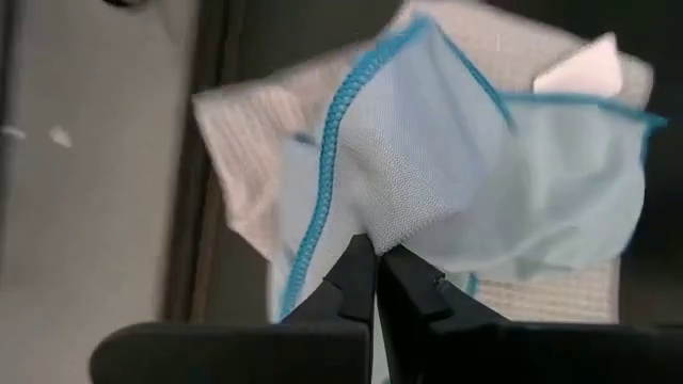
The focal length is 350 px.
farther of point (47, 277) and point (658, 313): point (47, 277)
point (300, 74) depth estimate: 24 centimetres
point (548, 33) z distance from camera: 22 centimetres
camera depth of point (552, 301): 22 centimetres
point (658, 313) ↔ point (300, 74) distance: 28 centimetres
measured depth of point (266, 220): 24 centimetres
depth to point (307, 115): 24 centimetres
